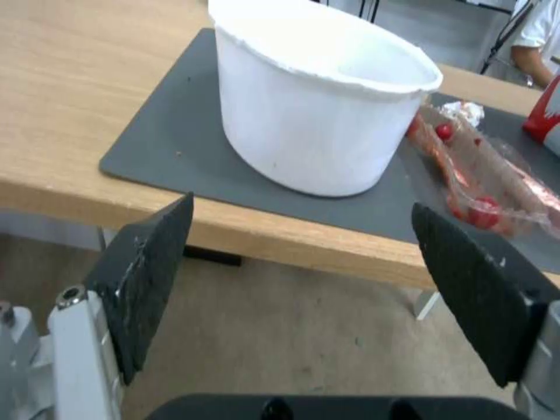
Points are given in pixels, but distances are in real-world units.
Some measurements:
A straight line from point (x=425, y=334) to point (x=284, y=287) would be 59 cm long.
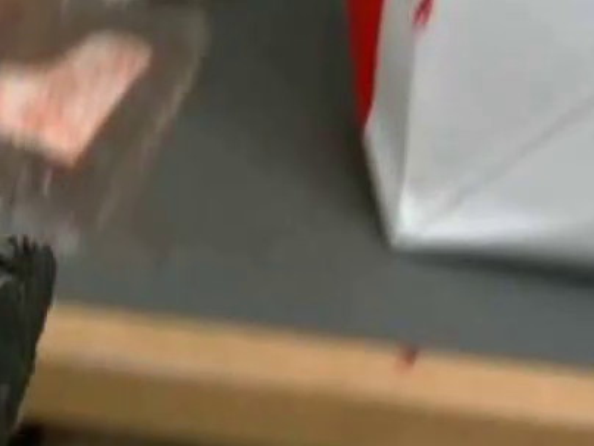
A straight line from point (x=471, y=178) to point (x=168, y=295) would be 12 cm long.
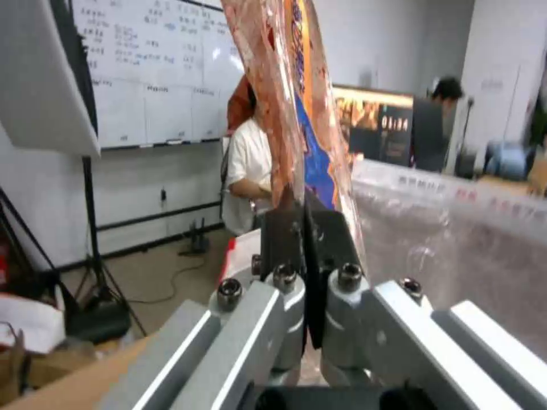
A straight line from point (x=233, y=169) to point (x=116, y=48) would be 128 cm long.
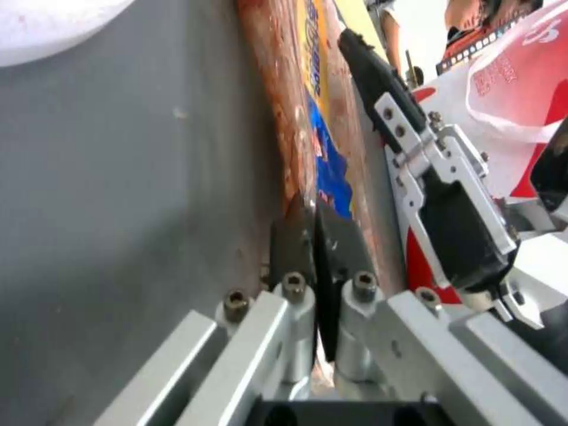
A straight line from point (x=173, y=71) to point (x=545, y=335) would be 21 cm long.
